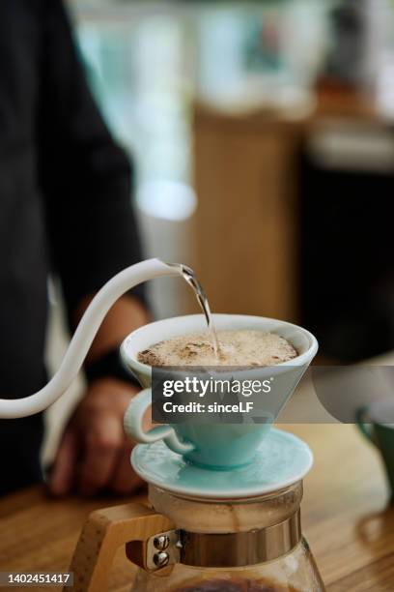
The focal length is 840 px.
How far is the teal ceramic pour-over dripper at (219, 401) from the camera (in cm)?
57.2
